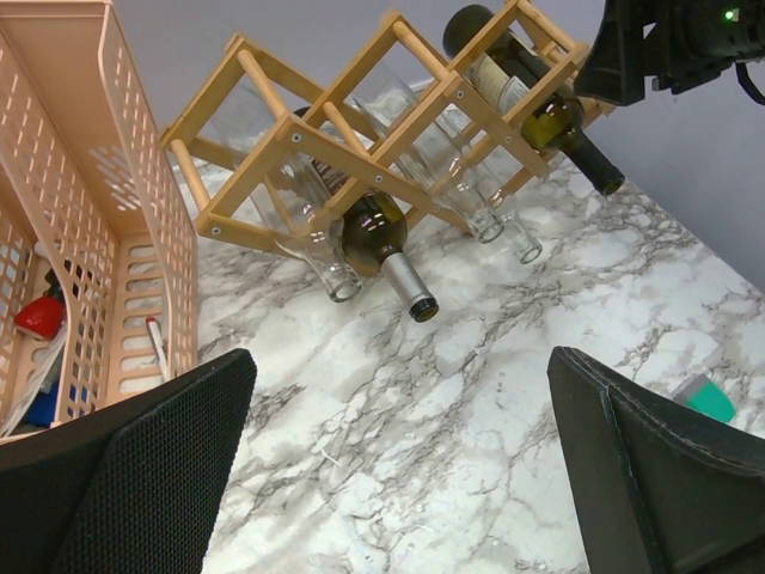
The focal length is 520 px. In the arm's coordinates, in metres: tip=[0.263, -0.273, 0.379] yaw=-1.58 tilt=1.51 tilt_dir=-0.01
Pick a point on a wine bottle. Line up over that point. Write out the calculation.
Wine bottle: at (373, 218)
Where the gripper would land: (356, 566)
Offset right in the picture ≈ -0.009 m, ignoring height (the point only appears right of the landing spot because of the viewpoint)
Offset up in the picture ≈ 0.298 m
Picture right, in the arm's axes = (cos(yaw), sin(yaw)) = (cos(-1.58), sin(-1.58)) = (-0.009, -1.000)
Picture up, in the arm's axes = (-sin(yaw), cos(yaw)) = (1.000, -0.009)
Move = offset right × picture right + offset up × picture up = -0.009 × (-0.009, -1.000) + 0.298 × (1.000, -0.009) = (0.298, 0.006) m
New position = tip + move = (0.263, -0.273) + (0.298, 0.006) = (0.561, -0.267) m
Distance to move = √(0.298² + 0.006²) = 0.298 m
Lined up to begin with (within 0.02 m)? 0.298 ≥ 0.02, so no
